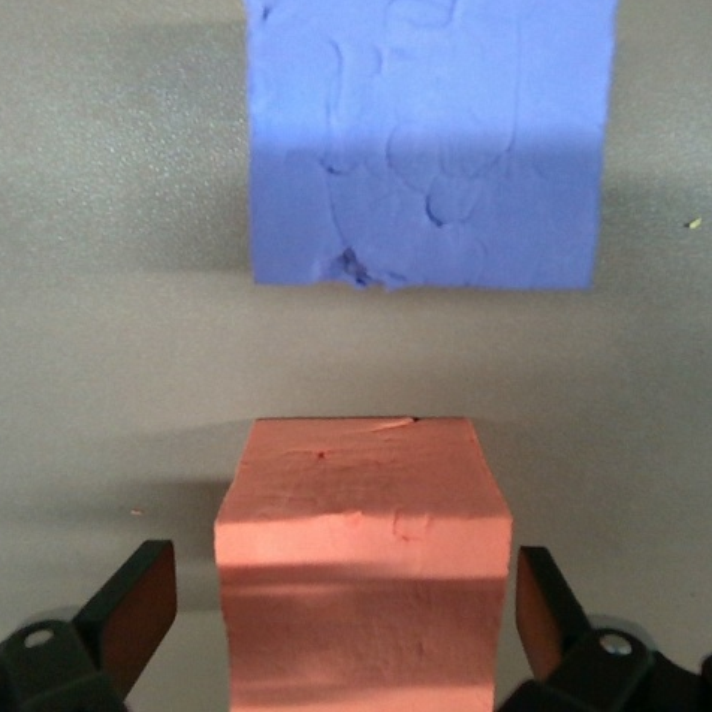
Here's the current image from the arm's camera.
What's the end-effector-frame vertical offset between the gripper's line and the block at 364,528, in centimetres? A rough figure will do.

up by 3 centimetres

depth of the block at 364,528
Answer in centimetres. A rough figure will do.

12 centimetres

